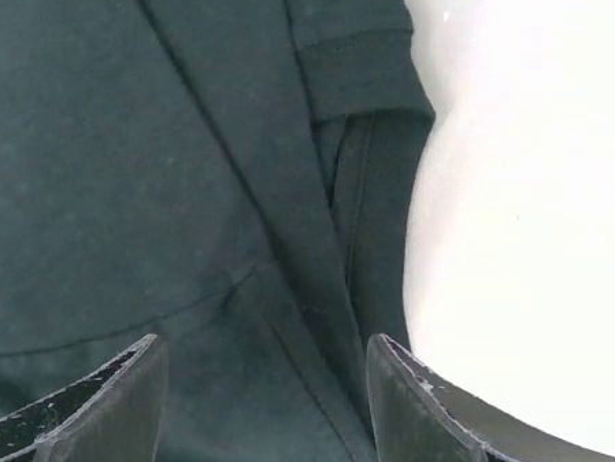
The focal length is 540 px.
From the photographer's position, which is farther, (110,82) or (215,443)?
(215,443)

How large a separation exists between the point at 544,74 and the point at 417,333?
3.59 inches

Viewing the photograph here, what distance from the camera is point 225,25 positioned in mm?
162

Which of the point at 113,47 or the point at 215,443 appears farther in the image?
the point at 215,443

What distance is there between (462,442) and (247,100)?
0.121 meters

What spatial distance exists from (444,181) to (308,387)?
0.084m

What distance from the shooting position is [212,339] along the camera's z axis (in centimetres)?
18.3

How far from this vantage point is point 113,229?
0.175 meters

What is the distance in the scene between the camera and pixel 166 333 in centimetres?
18.4

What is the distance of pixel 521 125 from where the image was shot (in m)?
0.173

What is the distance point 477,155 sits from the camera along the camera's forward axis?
0.572ft

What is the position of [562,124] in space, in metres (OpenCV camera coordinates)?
(0.079, -0.033, 0.173)

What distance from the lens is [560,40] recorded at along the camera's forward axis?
6.60 inches

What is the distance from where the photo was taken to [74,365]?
0.608ft

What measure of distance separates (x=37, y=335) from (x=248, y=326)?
7.5cm

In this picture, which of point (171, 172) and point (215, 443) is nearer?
point (171, 172)

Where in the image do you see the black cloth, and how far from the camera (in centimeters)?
(117,144), 16.9 centimeters

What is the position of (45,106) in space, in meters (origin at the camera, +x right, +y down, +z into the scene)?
(-0.082, -0.039, 0.166)
